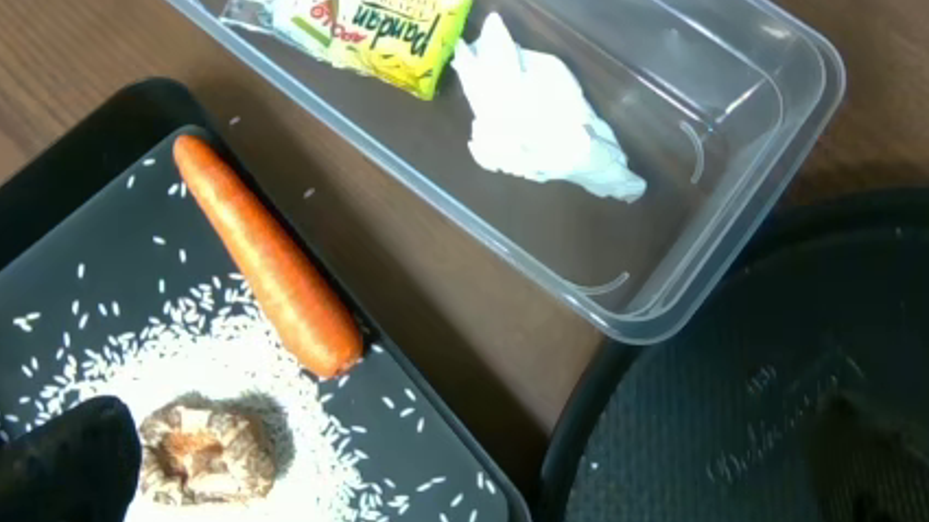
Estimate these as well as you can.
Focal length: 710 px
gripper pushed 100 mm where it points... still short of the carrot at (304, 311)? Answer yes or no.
yes
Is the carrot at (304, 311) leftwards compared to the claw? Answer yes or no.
yes
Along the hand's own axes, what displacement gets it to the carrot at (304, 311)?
73 mm to the left, 116 mm down and 182 mm forward
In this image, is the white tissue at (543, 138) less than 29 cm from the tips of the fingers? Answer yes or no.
yes
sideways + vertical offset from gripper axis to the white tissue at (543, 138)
31 mm to the right and 50 mm down
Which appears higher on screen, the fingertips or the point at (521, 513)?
the fingertips
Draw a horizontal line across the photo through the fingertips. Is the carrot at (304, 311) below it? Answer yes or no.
no
